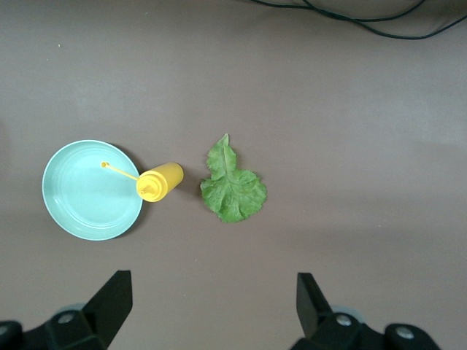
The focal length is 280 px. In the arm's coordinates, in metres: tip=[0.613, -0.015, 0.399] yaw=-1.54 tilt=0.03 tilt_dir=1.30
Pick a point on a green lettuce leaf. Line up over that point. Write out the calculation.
Green lettuce leaf: at (234, 192)
Spot straight below the gripper: (233, 185)
Error right in the picture ≈ 0.002 m
Error up in the picture ≈ -0.014 m
Picture right, in the arm's axes = (cos(yaw), sin(yaw)) = (cos(-1.54), sin(-1.54)) = (0.031, -1.000)
Picture up, in the arm's axes = (-sin(yaw), cos(yaw)) = (1.000, 0.031)
Move = error right × picture right + error up × picture up = 0.002 × (0.031, -1.000) + (-0.014) × (1.000, 0.031) = (-0.014, -0.002) m
Target = tip + move = (0.613, -0.015) + (-0.014, -0.002) = (0.599, -0.017) m
Distance to move = √((-0.014)² + (-0.002)²) = 0.014 m
Already lined up (within 0.02 m)? 0.014 < 0.02, so yes
